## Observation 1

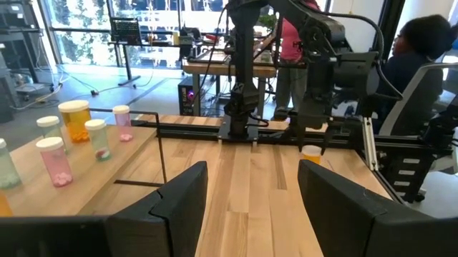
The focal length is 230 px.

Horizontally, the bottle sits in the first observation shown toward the left.
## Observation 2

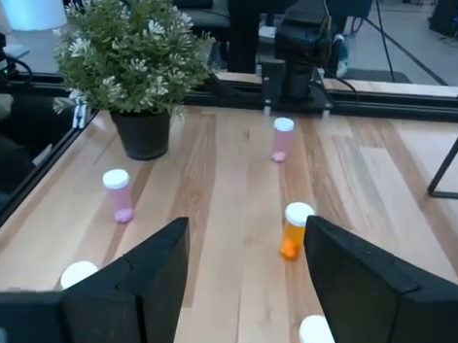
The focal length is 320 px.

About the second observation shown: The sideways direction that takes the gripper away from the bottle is left.
